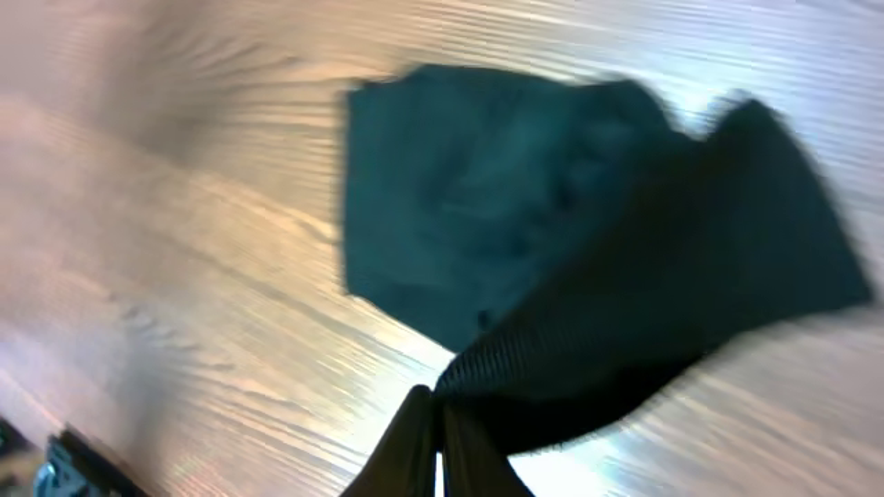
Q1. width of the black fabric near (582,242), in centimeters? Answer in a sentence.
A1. In reality, the black fabric near (582,242) is 27.3cm wide.

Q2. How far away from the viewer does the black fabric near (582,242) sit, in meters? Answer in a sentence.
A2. From the lens, the black fabric near (582,242) is about 0.276m away.

